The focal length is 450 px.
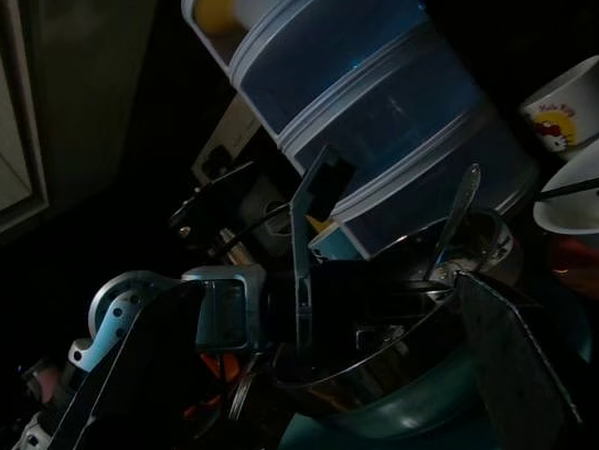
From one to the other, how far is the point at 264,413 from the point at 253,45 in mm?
387

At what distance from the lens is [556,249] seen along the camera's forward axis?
275mm

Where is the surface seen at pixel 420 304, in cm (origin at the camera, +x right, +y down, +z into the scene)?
(7.6, 5.0, 27.8)

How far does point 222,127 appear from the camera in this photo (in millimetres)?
982

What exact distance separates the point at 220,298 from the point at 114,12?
0.642 metres

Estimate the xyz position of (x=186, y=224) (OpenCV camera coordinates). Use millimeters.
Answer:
(-180, -2, 709)

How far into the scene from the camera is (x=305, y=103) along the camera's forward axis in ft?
1.686

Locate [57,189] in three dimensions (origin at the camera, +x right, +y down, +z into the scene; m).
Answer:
(-0.648, -0.097, 1.175)

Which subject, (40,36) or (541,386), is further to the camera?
(40,36)

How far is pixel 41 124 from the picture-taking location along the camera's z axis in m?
0.847

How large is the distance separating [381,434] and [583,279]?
5.43 inches

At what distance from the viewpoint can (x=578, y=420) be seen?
65 millimetres

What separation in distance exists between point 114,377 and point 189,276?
227 millimetres

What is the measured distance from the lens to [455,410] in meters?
0.216

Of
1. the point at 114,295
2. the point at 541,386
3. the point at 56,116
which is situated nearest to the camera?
the point at 541,386

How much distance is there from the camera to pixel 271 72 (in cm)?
49.5

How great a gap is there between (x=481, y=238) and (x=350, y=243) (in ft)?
1.303

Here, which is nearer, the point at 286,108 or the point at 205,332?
the point at 205,332

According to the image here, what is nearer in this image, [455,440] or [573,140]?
[455,440]

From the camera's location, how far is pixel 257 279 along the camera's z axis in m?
0.282

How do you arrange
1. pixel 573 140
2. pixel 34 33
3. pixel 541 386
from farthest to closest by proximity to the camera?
1. pixel 34 33
2. pixel 573 140
3. pixel 541 386

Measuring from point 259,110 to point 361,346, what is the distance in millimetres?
346

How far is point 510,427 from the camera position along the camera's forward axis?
82 millimetres
